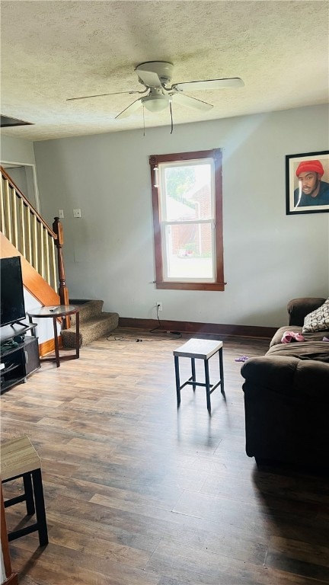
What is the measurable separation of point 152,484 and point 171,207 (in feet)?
12.5

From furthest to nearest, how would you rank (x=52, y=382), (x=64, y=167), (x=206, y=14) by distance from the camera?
(x=64, y=167) > (x=52, y=382) > (x=206, y=14)

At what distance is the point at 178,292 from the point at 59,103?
8.91ft

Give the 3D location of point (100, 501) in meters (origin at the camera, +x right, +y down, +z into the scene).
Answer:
(-0.36, 1.17, 2.39)

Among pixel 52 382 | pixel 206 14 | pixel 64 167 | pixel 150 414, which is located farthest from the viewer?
pixel 64 167

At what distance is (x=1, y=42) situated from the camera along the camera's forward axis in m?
2.56

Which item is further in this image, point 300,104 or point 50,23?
point 300,104

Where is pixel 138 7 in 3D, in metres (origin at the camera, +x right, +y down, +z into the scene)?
(-0.13, -1.48, 2.21)

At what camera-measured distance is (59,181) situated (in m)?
6.13

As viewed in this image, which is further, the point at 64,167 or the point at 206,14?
the point at 64,167

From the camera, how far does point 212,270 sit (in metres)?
5.50

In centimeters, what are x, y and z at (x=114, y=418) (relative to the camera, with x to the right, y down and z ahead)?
(-39, 99, 335)

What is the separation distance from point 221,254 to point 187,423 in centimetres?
266

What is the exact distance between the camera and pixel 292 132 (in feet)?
15.7

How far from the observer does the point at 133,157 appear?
565 cm

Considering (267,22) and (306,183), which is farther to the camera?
(306,183)

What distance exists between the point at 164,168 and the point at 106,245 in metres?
1.34

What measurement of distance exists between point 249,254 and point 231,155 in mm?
1201

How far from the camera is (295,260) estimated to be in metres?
5.00

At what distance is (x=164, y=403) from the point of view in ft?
11.7

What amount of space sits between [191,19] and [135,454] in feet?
8.71

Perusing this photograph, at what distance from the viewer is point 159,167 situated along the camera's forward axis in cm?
555

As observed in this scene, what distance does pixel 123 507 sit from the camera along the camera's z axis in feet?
7.63
